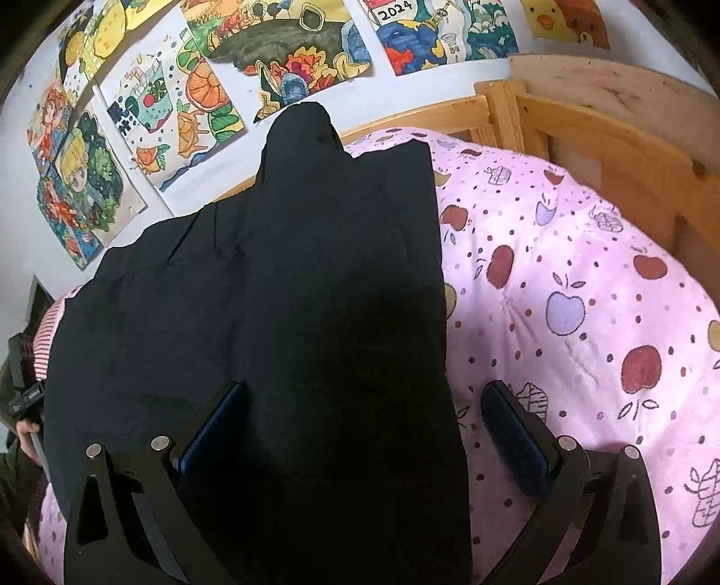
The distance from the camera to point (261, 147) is 43.1 centimetres.
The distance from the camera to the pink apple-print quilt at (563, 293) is 7.6 centimetres.
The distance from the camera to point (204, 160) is 43.3 centimetres.
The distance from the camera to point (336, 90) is 36.8 centimetres.
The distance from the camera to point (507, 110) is 30.7 centimetres.
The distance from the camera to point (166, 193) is 46.8 centimetres.
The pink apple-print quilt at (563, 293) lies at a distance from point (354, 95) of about 47.0 centimetres.
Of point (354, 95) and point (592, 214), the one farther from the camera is point (354, 95).
